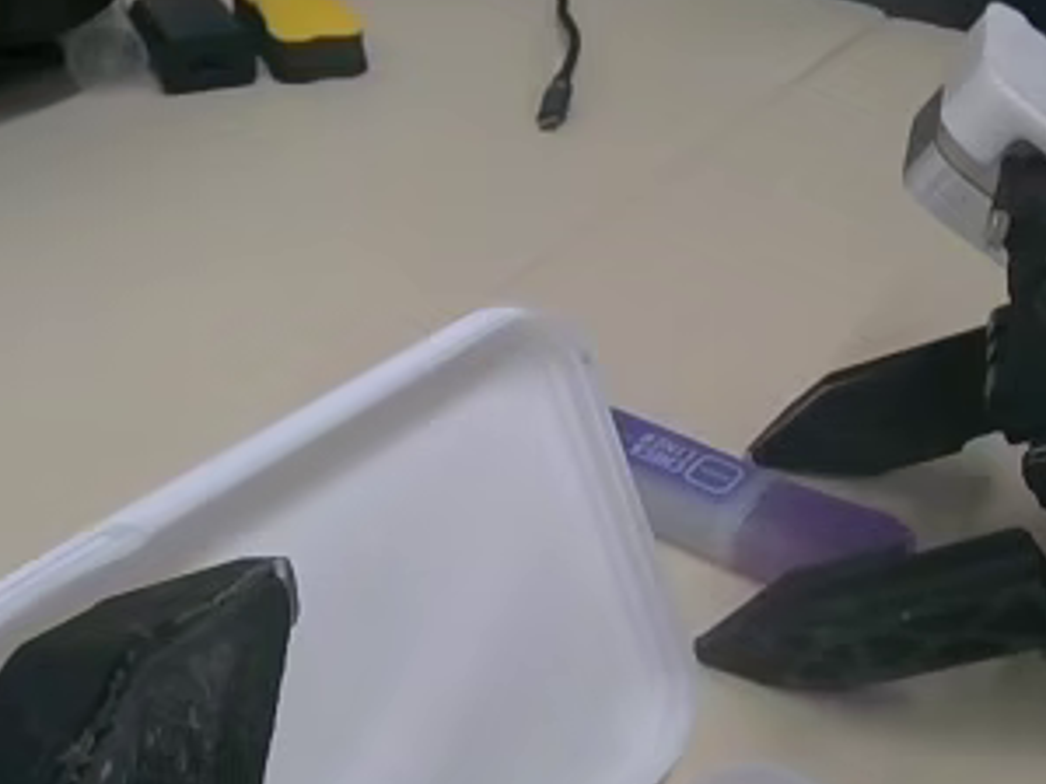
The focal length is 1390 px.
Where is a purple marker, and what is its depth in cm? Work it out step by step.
Location: (736, 512)
Edge pixels: (729, 566), (765, 474)
Span in pixels = sqrt((765 - 729)**2 + (566 - 474)**2) = 99 px
Physical span ~ 2.3 cm
Distance from the camera = focal length * physical span / span in pixels = 1390 * 2.3 / 99 = 32.3 cm
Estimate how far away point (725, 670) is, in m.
0.283
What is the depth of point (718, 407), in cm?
35.8
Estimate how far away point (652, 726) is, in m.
0.244
